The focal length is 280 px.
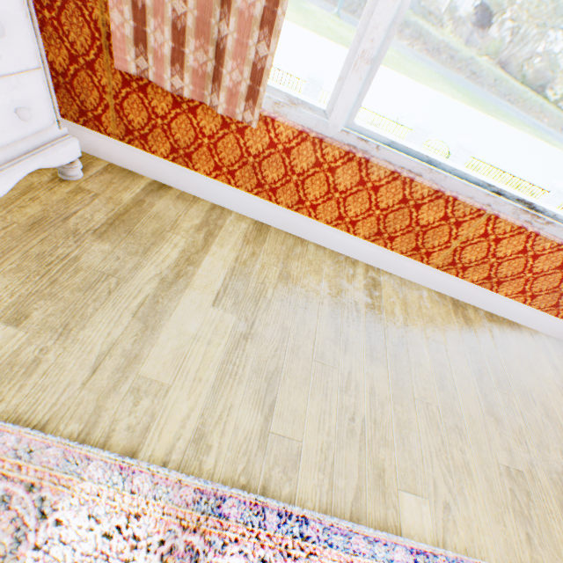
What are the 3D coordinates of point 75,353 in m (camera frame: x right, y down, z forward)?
(-0.77, 0.27, 1.05)

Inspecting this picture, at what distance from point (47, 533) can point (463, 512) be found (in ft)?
4.66

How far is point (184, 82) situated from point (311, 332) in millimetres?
1350

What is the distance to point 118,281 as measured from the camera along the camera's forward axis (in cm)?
129

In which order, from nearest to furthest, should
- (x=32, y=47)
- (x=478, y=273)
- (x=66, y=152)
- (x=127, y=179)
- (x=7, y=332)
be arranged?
(x=7, y=332)
(x=32, y=47)
(x=66, y=152)
(x=127, y=179)
(x=478, y=273)

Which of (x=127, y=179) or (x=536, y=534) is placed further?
(x=127, y=179)

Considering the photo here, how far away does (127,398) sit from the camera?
101 centimetres

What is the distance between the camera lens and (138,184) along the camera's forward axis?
175 centimetres

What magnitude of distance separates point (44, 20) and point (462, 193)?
90.0 inches

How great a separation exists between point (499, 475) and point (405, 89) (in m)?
42.4

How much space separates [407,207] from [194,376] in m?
1.45

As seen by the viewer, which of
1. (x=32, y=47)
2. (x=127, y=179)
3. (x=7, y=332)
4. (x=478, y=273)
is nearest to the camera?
(x=7, y=332)

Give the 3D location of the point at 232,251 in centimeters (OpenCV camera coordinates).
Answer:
(-28, -18, 164)

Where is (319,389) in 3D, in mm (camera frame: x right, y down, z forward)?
(172, 484, 1264)

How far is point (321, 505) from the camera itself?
988 mm

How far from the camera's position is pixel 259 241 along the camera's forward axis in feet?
5.80

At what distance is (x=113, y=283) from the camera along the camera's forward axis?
1.27 m

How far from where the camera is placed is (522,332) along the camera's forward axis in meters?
2.04

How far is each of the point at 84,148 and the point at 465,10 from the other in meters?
73.3

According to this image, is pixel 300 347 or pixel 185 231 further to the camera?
pixel 185 231

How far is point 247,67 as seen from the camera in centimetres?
123

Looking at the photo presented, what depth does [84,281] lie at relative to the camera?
123cm
